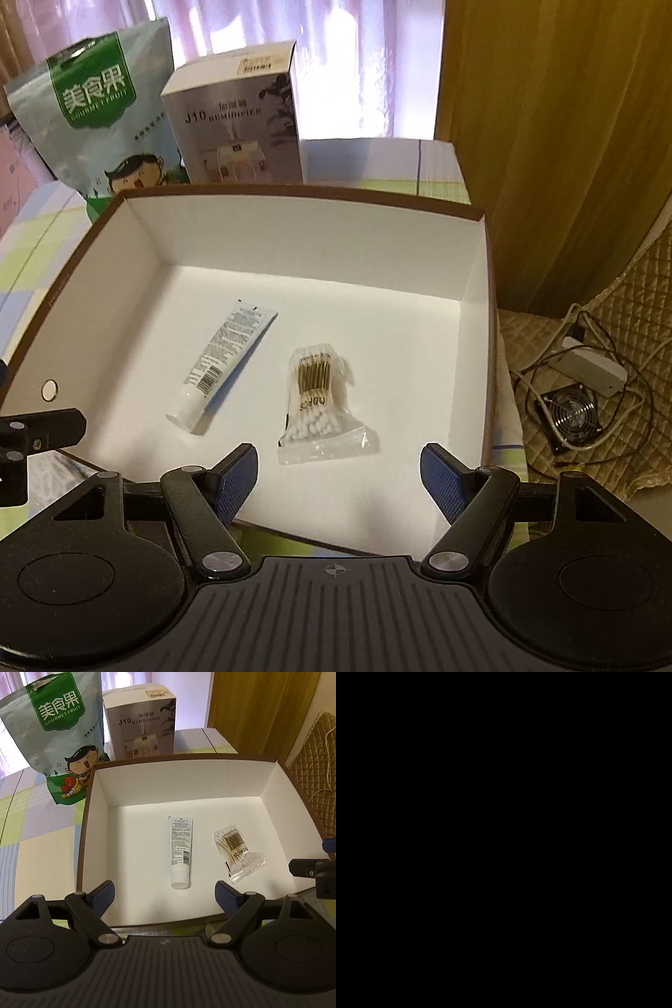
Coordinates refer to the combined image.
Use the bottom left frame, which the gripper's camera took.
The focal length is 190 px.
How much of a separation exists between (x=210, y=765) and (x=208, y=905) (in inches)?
9.10

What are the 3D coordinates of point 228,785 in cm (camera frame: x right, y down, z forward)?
(12.0, -10.7, 35.7)

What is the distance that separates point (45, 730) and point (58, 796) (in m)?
0.15

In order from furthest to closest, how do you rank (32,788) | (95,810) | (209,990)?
(32,788) → (95,810) → (209,990)

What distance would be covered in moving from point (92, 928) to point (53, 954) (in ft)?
0.07

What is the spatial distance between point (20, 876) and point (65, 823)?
149 millimetres

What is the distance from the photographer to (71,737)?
27.4 centimetres

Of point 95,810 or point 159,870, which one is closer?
point 95,810

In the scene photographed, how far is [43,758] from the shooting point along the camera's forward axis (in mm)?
274

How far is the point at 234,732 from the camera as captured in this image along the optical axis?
1.911 ft

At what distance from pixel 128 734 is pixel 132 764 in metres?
0.09

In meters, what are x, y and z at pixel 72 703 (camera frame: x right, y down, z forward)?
(-0.161, -0.230, 0.234)

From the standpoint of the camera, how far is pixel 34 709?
0.642 ft

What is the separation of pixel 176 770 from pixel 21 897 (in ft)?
1.21

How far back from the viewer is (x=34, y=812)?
14.50 inches

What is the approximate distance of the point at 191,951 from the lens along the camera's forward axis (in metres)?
0.06

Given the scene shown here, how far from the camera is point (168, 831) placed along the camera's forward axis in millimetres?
349

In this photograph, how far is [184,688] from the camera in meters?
0.58

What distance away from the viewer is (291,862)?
0.550ft

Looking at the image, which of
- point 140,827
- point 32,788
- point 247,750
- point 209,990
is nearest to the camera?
point 209,990

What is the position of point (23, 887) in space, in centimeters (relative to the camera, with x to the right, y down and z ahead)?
(-27.5, 9.3, 28.4)

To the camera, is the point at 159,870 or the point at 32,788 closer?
the point at 159,870

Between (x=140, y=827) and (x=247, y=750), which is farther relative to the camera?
(x=247, y=750)
